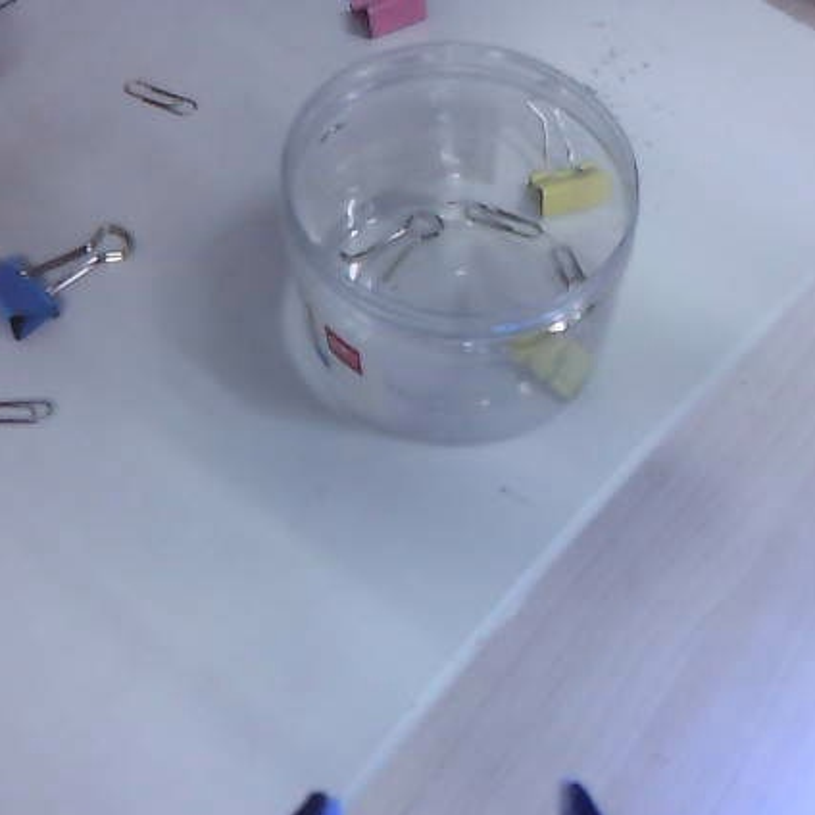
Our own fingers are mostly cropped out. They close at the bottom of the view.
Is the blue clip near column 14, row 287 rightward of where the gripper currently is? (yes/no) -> no
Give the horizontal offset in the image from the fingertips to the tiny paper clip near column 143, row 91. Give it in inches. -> 5.5 inches to the left, approximately.
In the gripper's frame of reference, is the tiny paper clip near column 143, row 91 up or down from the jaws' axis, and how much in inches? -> Shift 1.7 inches up to line up.
